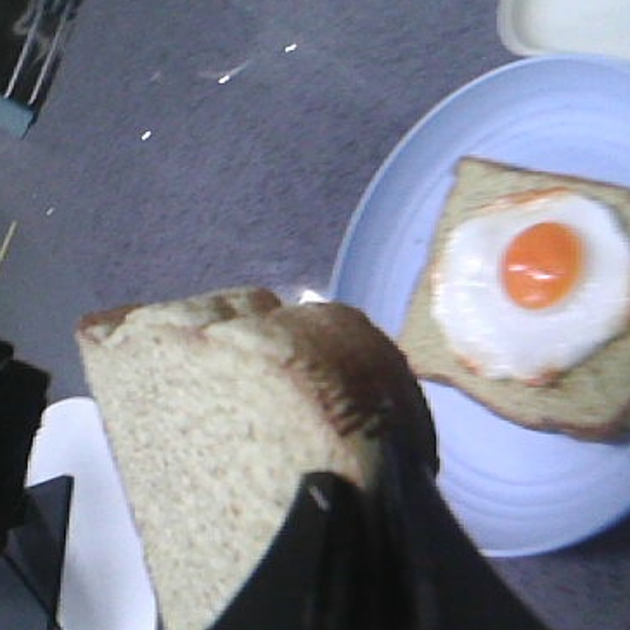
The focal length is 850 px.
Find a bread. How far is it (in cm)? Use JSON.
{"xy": [596, 402], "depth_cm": 31.7}
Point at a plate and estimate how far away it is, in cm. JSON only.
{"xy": [527, 492], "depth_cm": 35.2}
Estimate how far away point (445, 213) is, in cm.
41.0
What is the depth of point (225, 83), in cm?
67.7
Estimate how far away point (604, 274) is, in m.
0.32
